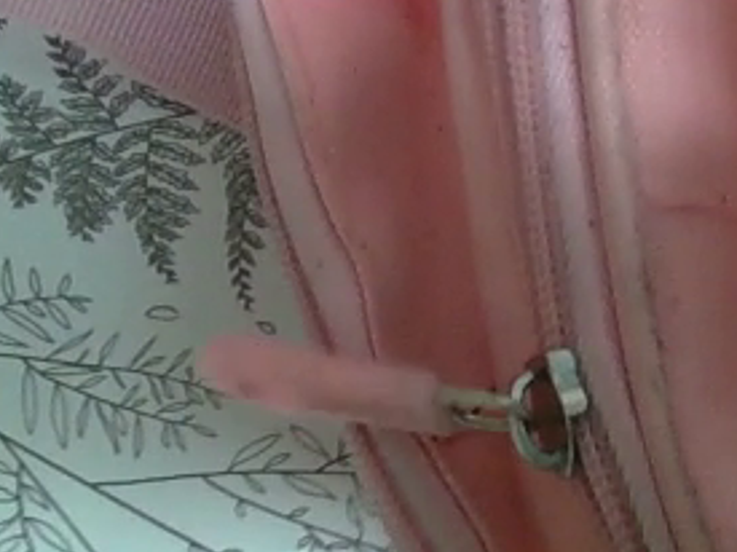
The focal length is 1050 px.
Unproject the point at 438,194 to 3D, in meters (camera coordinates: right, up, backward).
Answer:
(0.009, 0.010, -0.133)

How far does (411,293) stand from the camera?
0.133 meters

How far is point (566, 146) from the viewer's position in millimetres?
117

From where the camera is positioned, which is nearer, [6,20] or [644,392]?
[644,392]

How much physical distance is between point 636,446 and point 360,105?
5.6 cm

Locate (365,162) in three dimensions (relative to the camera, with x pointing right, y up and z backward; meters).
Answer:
(0.000, 0.015, -0.136)

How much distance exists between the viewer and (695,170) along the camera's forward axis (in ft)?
0.381

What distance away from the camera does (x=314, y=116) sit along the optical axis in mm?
136

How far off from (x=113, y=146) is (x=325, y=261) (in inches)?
2.30

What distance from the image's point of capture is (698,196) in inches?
4.55

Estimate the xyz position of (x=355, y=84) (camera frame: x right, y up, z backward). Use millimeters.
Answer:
(-1, 25, -137)

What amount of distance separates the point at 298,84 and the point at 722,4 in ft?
0.177

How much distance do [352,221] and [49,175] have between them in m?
0.064

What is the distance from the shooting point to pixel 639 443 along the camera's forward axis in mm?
114

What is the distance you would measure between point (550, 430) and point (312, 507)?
0.062m

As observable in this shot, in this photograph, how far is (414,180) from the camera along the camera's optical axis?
135 millimetres

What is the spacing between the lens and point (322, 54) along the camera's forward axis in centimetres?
13.7

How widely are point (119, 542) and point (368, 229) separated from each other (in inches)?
2.67

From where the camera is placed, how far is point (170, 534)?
0.167m
